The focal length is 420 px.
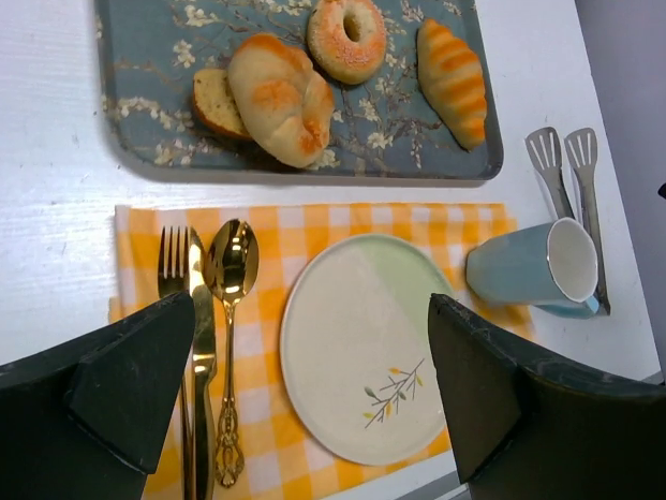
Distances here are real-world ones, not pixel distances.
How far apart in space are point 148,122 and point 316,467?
31.4 cm

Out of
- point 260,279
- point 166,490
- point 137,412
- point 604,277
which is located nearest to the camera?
point 137,412

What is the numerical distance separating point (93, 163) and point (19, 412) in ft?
0.970

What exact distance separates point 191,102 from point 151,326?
291mm

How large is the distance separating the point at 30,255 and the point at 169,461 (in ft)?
0.573

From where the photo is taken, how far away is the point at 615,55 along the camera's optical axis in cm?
74.6

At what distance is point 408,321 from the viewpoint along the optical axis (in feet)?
1.383

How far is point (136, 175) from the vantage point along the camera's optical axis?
1.068 ft

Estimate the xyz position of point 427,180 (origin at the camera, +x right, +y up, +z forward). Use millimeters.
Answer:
(107, 79, 482)

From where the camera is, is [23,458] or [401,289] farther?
[401,289]

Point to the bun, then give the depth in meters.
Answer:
[279, 99], 0.321 meters

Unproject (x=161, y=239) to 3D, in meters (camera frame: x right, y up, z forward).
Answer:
(-0.129, 0.008, 0.312)

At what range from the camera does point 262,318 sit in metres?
0.350

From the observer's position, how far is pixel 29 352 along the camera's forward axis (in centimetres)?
27.3

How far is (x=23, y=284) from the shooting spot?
0.277 metres

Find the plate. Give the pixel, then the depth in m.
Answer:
(359, 358), 0.386 m

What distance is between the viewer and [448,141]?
50.6 centimetres

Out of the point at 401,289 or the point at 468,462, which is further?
the point at 401,289

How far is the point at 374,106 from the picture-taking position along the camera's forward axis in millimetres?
454
